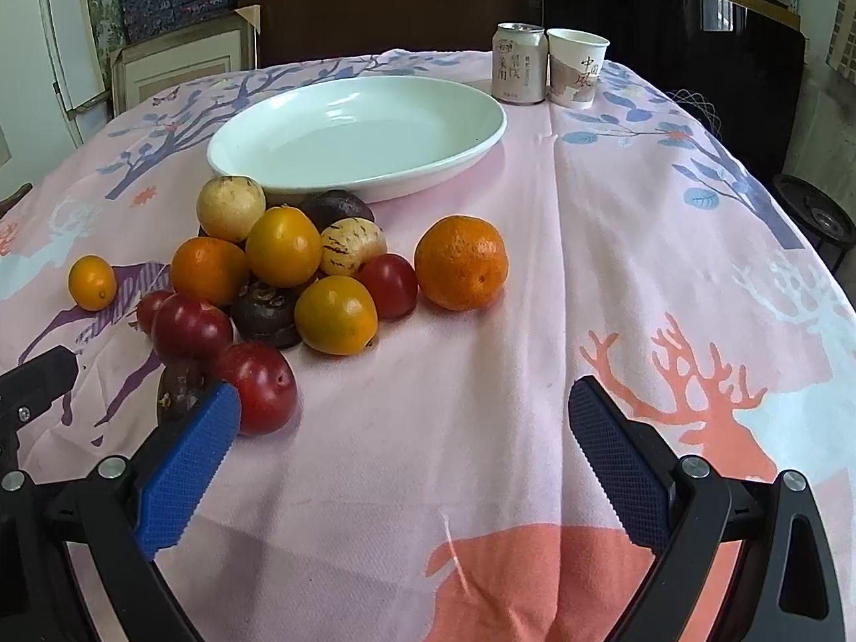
Operator: If a cursor that belongs on the larger orange @ x=460, y=262 sat on the red plum instead, which way would it be off, left or right?
Robot: left
Operator: Which direction, left or right in the image, do you nudge the red plum to move it farther from the paper cup?
Robot: left
Operator: To slide the dark screen to the nearest side edge of the photo, which way should it move, right or left?
Robot: right
Operator: Which side of the larger orange @ x=460, y=262 is the inner side, facing the dark screen, in the image, left or right?
Robot: right
Operator: Would the dark screen need a longer hook than the red plum to pull it in to the camera?
Robot: yes
Operator: If y counts upward from the bottom of the image, does min(y of the larger orange @ x=460, y=262, y of the dark screen) equal the y of the larger orange @ x=460, y=262?
Robot: yes
